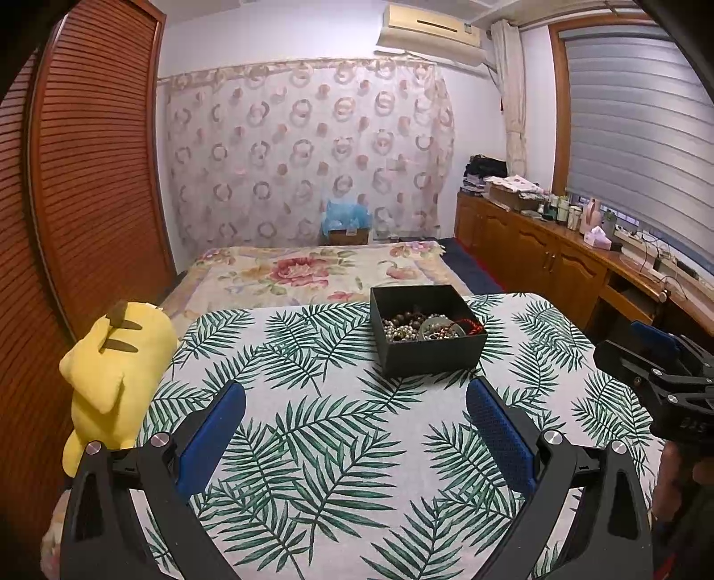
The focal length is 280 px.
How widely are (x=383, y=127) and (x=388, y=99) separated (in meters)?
0.245

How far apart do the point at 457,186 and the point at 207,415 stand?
248.6 cm

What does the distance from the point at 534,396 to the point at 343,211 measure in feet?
6.545

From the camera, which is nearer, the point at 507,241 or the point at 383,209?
the point at 507,241

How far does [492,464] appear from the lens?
0.214 meters

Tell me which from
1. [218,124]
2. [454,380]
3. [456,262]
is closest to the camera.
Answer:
[454,380]

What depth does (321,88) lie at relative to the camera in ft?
5.161

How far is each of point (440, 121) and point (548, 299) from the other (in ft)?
5.224

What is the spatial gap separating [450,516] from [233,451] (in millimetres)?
215

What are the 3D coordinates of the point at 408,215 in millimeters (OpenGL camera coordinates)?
(428, 733, -2167)

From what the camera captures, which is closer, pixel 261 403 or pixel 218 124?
pixel 261 403

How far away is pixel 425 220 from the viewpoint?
2195 mm

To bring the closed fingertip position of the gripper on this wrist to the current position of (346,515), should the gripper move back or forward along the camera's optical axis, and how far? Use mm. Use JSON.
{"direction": "forward", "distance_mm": 51}

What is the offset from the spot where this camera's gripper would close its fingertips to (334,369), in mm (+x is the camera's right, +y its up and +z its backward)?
(-28, -47, -206)

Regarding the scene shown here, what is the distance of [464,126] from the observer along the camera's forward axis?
184.0cm

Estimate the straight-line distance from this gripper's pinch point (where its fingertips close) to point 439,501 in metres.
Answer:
0.169

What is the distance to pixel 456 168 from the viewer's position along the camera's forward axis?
204.1 centimetres

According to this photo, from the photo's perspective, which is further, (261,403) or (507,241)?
(507,241)

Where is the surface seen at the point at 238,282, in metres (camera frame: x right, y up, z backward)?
(-0.518, 0.094, -1.119)

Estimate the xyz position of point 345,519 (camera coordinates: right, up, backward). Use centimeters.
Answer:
(-1.0, -18.1, -17.8)

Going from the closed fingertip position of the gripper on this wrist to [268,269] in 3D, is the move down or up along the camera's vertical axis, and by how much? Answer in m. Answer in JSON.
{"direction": "up", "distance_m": 0.196}

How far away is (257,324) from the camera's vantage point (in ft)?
1.354

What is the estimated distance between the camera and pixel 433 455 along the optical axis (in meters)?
0.233

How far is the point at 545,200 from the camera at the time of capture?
57.47 inches

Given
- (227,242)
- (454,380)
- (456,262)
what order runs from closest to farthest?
(454,380) → (456,262) → (227,242)

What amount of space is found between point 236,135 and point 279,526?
2214 mm

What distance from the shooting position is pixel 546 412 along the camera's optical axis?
0.259 meters
